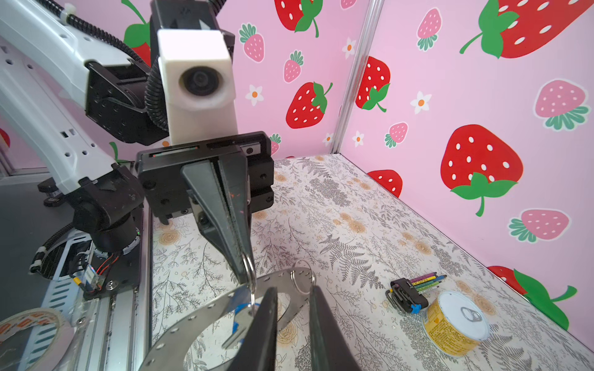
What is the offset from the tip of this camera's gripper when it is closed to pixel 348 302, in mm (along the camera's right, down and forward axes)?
(104, 164, 295)

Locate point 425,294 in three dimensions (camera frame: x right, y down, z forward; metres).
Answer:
(0.273, 0.220, 0.429)

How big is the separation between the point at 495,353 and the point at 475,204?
1.067 feet

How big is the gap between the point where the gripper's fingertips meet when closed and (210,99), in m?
0.11

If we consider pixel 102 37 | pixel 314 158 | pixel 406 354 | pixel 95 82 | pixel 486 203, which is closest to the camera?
pixel 95 82

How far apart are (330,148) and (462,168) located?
51.0cm

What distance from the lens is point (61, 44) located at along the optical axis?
0.21m

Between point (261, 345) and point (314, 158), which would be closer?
point (261, 345)

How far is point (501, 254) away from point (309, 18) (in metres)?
0.82

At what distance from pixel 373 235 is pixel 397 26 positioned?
639 mm

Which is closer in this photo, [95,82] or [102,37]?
[95,82]

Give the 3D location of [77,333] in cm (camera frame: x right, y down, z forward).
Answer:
(-29.9, 19.8, 28.7)

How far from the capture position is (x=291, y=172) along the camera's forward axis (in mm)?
735

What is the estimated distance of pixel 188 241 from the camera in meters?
0.44

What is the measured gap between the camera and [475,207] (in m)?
0.56

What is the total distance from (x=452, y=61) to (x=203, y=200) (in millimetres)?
725

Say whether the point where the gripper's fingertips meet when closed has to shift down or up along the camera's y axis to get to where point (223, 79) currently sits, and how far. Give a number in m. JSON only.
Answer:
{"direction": "up", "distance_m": 0.104}

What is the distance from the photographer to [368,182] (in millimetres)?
767

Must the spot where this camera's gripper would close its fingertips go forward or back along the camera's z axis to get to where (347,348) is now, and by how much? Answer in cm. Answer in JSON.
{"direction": "back", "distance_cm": 3.3}

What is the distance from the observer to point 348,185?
72.8 cm

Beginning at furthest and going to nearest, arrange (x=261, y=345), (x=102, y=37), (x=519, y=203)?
(x=519, y=203), (x=102, y=37), (x=261, y=345)

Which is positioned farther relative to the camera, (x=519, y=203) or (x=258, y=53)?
(x=258, y=53)

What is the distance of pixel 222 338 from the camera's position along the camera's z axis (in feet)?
1.03

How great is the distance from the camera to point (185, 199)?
0.17 m

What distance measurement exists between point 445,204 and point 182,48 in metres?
0.73

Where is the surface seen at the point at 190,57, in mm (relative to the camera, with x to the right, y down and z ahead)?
(-51, -57, 102)

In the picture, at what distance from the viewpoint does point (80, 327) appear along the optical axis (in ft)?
0.96
